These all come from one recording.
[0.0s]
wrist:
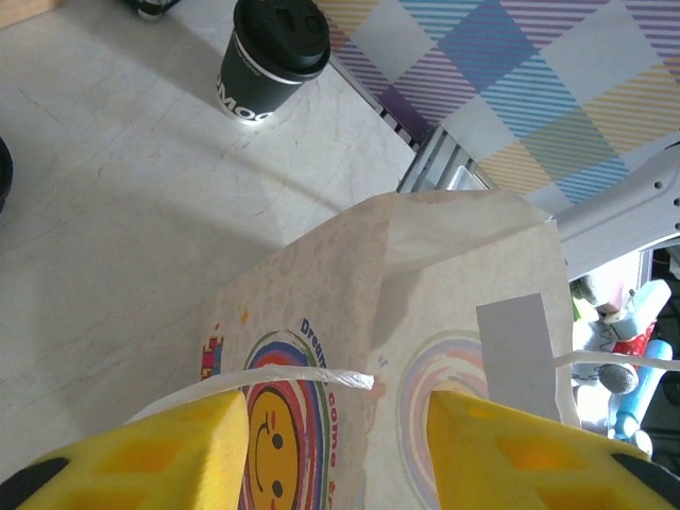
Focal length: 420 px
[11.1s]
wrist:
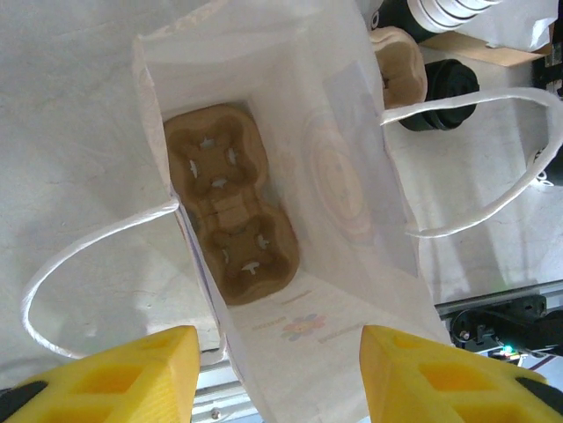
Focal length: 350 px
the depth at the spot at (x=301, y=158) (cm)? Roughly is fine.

31 centimeters

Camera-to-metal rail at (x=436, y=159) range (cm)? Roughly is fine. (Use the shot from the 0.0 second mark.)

60 centimeters

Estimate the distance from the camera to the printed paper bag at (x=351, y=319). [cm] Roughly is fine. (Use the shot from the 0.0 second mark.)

16 centimeters

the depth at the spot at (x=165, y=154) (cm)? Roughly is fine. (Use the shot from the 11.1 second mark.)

15 centimeters

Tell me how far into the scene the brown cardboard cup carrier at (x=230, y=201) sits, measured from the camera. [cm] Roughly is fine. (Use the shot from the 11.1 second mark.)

37 centimeters

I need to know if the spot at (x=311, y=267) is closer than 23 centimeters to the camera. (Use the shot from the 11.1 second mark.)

no

